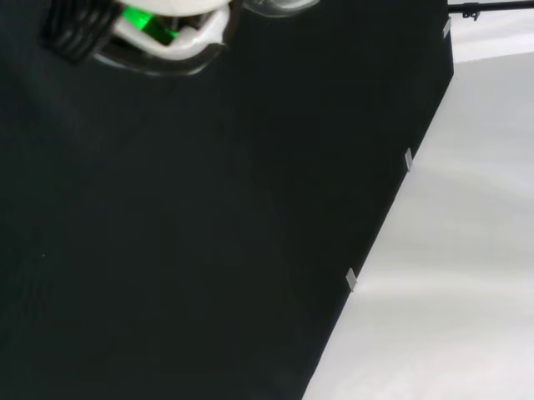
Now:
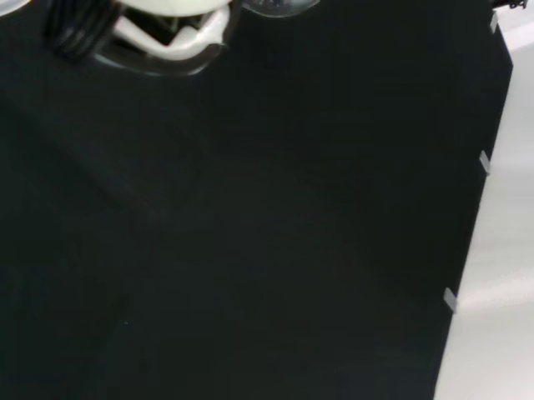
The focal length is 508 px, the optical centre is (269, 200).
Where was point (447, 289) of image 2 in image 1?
[350, 269]
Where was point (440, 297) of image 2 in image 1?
[342, 275]
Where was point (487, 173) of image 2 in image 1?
[408, 170]
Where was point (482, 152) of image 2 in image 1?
[408, 149]
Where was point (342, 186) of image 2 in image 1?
[278, 157]
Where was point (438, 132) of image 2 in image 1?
[375, 122]
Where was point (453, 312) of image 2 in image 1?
[351, 290]
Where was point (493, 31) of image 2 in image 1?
[444, 36]
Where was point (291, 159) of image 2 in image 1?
[236, 120]
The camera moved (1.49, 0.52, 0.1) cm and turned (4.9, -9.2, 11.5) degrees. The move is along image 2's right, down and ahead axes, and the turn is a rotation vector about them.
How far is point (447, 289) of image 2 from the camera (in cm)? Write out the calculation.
Same point in image 1: (350, 269)
Lens distortion: small
With the camera's turn undone = (350, 269) rotated by (-4.9, 9.2, -11.5) degrees = (456, 290)
Disparity in x = 456 - 447 = 9 px, too small to triangulate
Depth ≈ 75.1 cm
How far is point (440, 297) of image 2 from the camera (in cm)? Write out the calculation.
Same point in image 1: (342, 275)
Lens distortion: small
With the camera's turn undone = (342, 275) rotated by (-4.9, 9.2, -11.5) degrees = (448, 298)
Disparity in x = 448 - 440 = 8 px, too small to triangulate
Depth ≈ 73.8 cm
